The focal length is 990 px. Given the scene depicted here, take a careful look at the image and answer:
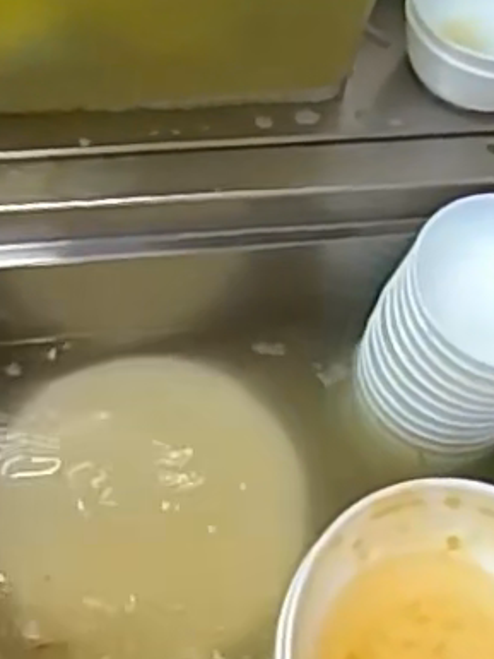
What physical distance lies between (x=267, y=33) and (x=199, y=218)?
11.5cm

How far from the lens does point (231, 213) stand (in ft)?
1.922

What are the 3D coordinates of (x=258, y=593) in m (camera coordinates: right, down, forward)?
(0.006, 0.144, 0.577)

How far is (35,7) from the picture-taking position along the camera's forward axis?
1.611 feet

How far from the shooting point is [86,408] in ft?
2.072

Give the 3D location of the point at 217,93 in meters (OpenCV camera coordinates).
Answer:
(-0.018, -0.144, 0.593)

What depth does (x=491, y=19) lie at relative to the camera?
628mm

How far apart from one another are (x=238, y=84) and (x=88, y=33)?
0.108 metres

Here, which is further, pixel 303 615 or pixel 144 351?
pixel 144 351

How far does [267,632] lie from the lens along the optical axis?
22.27 inches

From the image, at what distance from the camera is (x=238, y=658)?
56.0 centimetres

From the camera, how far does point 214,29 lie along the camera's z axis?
0.534 metres

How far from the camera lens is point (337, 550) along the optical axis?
1.921ft

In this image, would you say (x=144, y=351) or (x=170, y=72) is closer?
(x=170, y=72)

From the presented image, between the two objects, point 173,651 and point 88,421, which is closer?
point 173,651

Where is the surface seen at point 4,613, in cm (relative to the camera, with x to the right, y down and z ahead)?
(-13.1, 15.1, 55.2)

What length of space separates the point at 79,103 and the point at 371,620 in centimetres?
34.5

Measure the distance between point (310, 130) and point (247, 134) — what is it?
39 mm

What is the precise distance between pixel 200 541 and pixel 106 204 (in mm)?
201

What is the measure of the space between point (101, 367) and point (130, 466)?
7.9cm

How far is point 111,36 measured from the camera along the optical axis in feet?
1.727
